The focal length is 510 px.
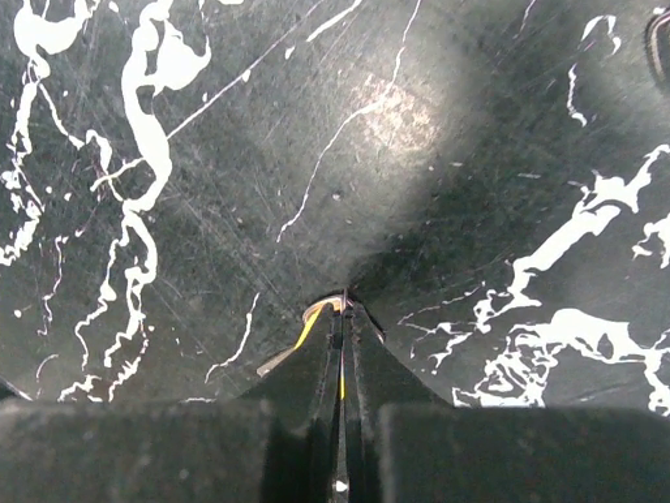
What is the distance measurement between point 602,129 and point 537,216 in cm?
2.5

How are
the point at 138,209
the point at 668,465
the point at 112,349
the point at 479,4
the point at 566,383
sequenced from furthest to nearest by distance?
the point at 112,349
the point at 138,209
the point at 566,383
the point at 479,4
the point at 668,465

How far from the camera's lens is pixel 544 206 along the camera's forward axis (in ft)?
0.412

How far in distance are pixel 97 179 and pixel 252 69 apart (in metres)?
0.074

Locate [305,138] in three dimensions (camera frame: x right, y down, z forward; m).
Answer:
(-0.008, -0.031, 0.140)

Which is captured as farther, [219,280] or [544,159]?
[219,280]

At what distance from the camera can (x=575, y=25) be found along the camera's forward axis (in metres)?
0.106

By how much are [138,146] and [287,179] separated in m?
0.052

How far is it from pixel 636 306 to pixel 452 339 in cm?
5.0

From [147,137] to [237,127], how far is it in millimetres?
33

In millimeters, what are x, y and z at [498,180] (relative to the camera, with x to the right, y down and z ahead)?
(41, -18, 127)

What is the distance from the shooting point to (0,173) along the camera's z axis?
191 millimetres

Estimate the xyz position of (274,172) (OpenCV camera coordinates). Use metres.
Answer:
(-0.018, -0.023, 0.149)

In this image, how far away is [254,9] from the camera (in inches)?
5.11

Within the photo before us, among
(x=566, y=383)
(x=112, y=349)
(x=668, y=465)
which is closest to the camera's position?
(x=668, y=465)

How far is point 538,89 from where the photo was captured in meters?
0.114

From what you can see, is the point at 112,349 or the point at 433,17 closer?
the point at 433,17

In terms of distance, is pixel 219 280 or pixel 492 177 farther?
pixel 219 280

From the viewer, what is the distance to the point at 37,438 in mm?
32

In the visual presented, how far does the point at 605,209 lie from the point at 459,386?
2.77 inches

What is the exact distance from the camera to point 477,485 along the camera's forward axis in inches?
1.17

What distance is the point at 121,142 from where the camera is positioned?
0.164 m

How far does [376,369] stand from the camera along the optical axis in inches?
3.70
